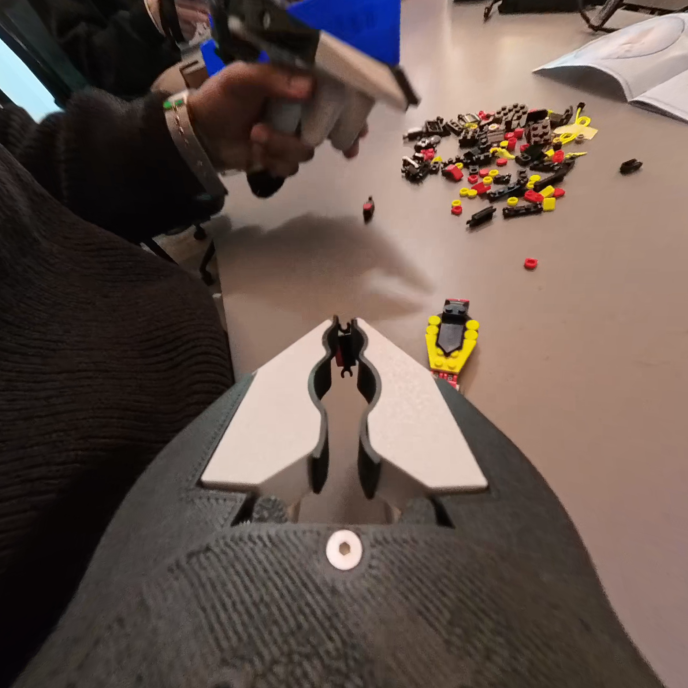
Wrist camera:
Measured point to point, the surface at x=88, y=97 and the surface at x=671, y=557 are 491mm apart.
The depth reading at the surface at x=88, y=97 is 258mm.
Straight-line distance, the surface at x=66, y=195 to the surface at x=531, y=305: 397mm.
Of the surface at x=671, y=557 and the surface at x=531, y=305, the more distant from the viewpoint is the surface at x=531, y=305.
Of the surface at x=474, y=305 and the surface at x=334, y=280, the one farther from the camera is the surface at x=334, y=280.
